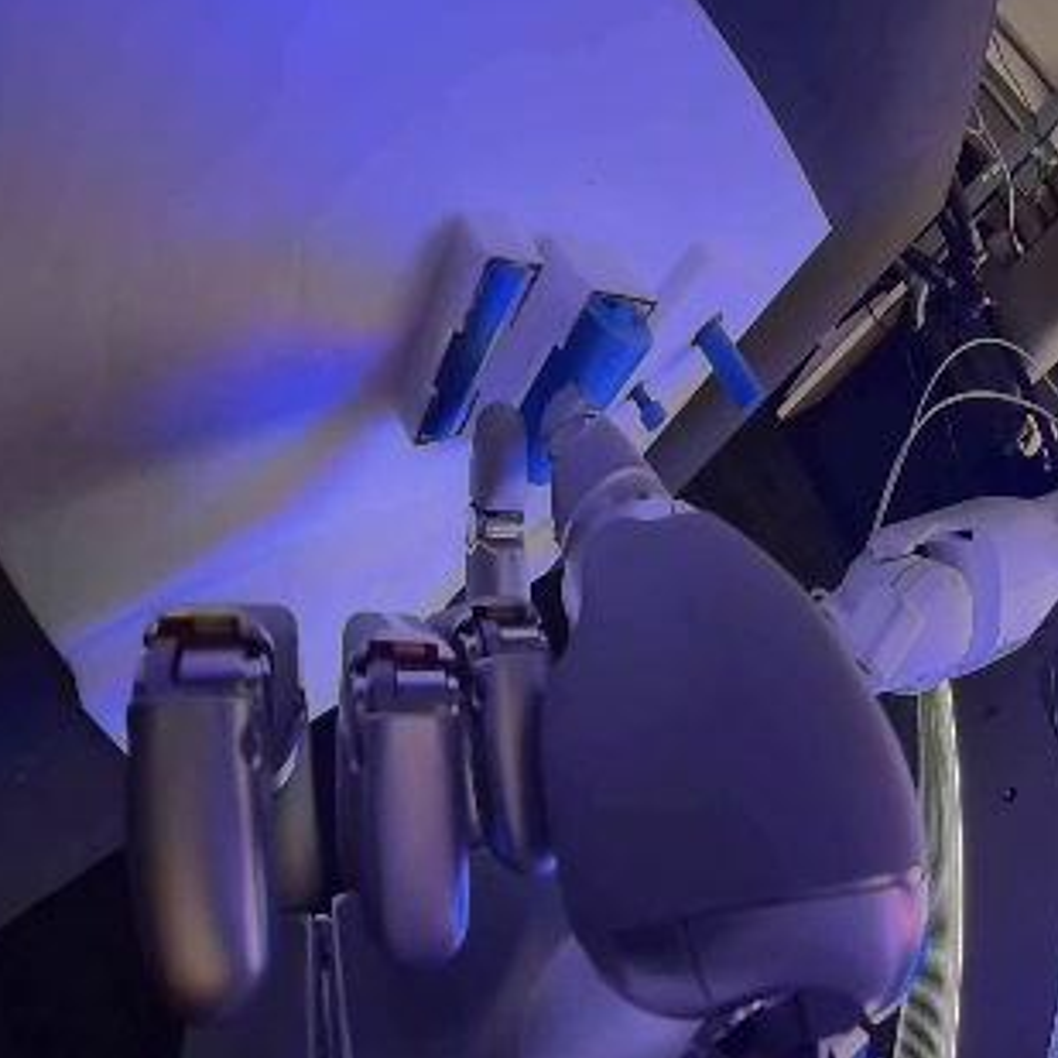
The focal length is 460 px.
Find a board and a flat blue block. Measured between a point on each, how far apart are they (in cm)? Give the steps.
Board: pixel (275, 159), depth ≈ 5.6 cm
Flat blue block: pixel (481, 340), depth ≈ 11.3 cm
Offset in the image plane ≈ 2.7 cm
Depth offset = 11.3 - 5.6 = 5.7 cm
Straight-line distance = sqrt(offset in the image plane^2 + depth offset^2) = sqrt(2.7^2 + 5.7^2) = 6.3 cm
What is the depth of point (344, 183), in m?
0.068
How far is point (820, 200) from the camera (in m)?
0.206
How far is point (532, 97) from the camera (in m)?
0.078
